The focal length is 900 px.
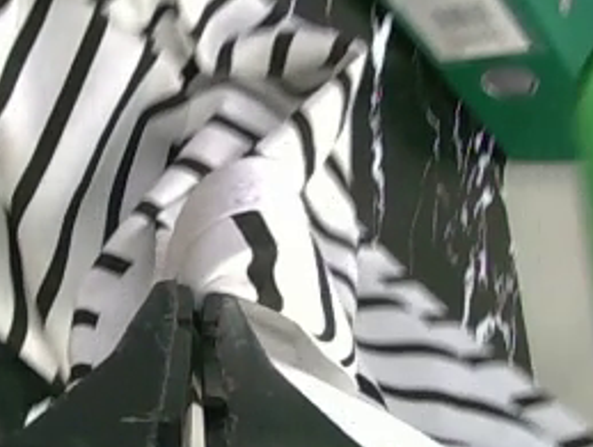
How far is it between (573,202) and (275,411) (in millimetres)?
472

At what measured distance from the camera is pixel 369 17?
429mm

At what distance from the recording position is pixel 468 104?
49.1 centimetres

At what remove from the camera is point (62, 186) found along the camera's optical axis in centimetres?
25.8

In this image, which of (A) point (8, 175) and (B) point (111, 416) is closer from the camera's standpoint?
(B) point (111, 416)

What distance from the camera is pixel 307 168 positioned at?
0.875 ft

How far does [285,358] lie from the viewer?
0.110 m

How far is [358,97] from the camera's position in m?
0.427

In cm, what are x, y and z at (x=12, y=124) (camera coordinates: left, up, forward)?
(8.1, 2.8, 24.9)

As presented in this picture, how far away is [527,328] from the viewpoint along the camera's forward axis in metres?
0.585

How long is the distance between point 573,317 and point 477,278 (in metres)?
0.074

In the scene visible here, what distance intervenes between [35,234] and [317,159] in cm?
8.6

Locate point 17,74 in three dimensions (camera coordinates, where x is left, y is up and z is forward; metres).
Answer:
(0.081, 0.043, 0.250)

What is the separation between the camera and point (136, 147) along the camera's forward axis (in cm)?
27.2

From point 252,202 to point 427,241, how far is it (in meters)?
0.321

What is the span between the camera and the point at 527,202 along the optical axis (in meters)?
0.545

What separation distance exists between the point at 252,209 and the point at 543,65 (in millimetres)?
306

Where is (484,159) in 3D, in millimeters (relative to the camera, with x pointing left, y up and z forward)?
(-107, 37, 526)

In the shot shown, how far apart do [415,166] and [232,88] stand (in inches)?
8.08
